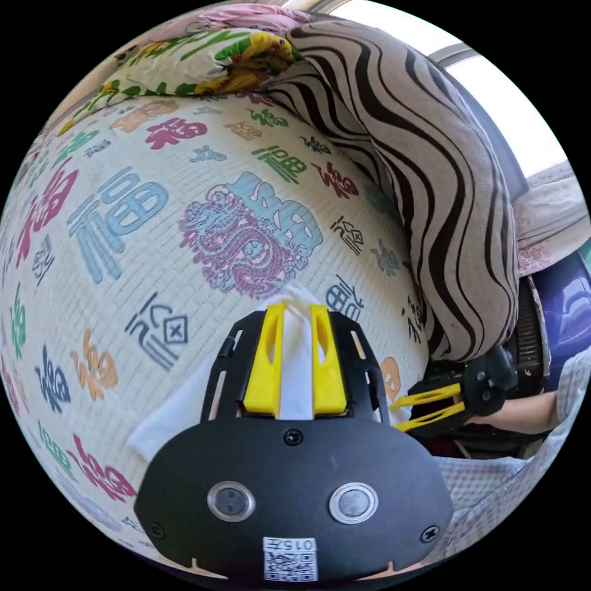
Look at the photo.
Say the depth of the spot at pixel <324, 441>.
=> 4.3 centimetres
